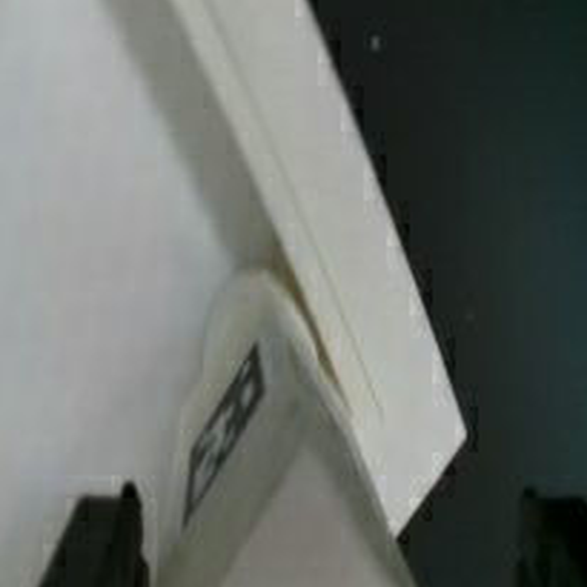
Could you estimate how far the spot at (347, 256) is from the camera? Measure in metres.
about 0.123 metres

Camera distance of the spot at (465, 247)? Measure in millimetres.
about 162 millimetres

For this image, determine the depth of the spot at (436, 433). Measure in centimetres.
about 13.5 centimetres

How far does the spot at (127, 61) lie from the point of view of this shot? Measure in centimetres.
about 13.3 centimetres

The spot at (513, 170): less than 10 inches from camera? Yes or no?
yes

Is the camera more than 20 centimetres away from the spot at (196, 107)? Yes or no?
no

